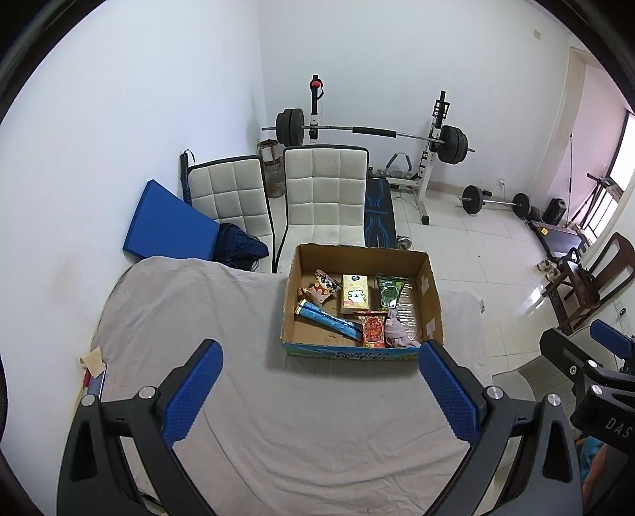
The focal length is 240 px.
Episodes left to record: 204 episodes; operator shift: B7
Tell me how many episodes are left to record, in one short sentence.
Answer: There are 204 episodes left to record.
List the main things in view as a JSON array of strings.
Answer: ["cardboard box", "colourful packets", "grey cloth", "white padded chairs", "blue board", "dark blue fabric", "barbell on a rack", "barbell on the floor", "wooden chair", "gripper jaws with blue pads"]
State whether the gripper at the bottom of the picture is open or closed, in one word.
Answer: Open
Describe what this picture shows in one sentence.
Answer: An open cardboard box of colourful packets sits on a cloth-covered table in a white room, with chairs and weightlifting equipment behind it and black gripper jaws with blue pads in the foreground.
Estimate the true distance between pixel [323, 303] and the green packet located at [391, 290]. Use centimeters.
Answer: 18.2 cm
